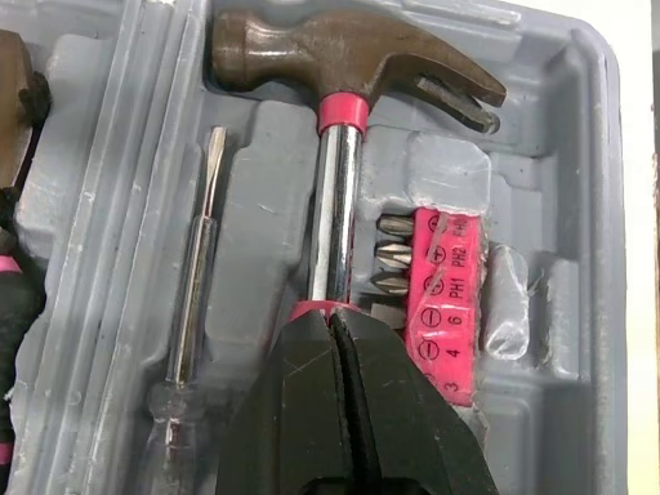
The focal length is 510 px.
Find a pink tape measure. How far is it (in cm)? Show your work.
Location: (444, 281)
Edges: (408, 304), (476, 308)
Size in pixels = √((476 - 408)² + (308 - 304)²) = 68 px
Physical size ≈ 1.6 cm
Depth = focal length × physical size / size in pixels = 510 × 1.6 / 68 = 12.0 cm
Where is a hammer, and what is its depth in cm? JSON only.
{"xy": [347, 56], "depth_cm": 13.0}
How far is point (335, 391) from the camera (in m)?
0.07
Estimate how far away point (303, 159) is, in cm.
12.6
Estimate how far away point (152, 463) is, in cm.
10.9
